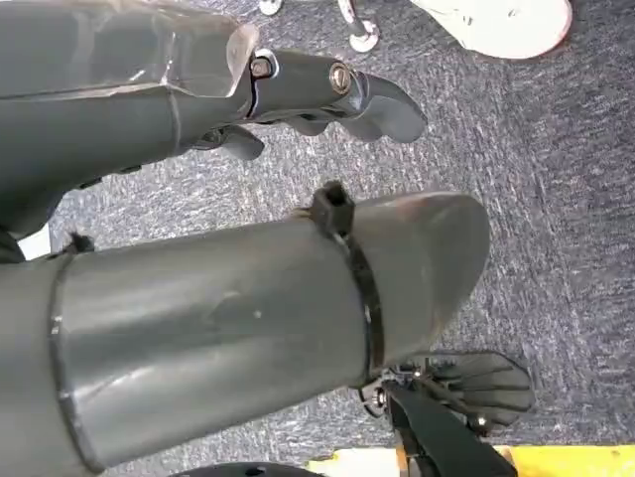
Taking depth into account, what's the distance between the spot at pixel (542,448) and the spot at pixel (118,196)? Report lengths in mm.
907mm
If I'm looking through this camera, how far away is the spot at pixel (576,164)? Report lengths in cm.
52.3cm
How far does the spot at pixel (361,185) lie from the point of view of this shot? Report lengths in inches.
26.1in
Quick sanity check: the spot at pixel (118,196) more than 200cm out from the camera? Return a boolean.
false
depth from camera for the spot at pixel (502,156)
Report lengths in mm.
565mm
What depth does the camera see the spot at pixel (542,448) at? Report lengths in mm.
529mm
